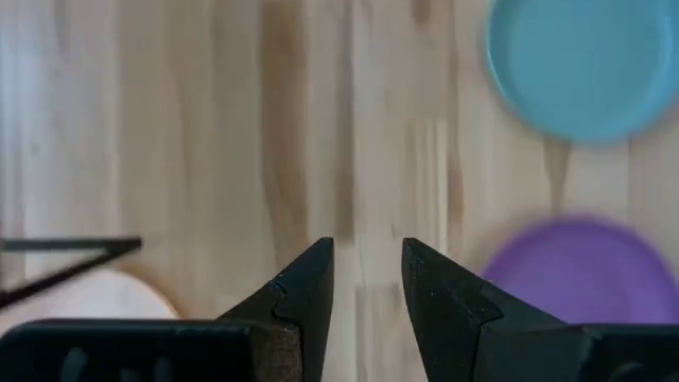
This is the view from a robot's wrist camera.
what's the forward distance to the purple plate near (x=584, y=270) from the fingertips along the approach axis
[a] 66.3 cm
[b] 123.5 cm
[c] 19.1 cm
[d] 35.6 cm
[c] 19.1 cm
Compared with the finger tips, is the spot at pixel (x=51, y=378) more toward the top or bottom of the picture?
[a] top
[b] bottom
[b] bottom
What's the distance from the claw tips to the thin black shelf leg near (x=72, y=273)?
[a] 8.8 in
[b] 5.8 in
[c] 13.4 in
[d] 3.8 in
[c] 13.4 in
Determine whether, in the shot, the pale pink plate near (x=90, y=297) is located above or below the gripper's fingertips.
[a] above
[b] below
[b] below
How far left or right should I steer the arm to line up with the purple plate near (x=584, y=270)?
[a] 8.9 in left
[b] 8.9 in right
[b] 8.9 in right
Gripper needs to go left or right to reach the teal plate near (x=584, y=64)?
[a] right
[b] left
[a] right
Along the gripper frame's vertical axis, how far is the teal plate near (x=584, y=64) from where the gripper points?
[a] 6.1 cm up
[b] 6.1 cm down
[a] 6.1 cm up
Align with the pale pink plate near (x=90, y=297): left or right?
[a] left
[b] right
[a] left
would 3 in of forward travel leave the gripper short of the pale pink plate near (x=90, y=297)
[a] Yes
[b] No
[a] Yes
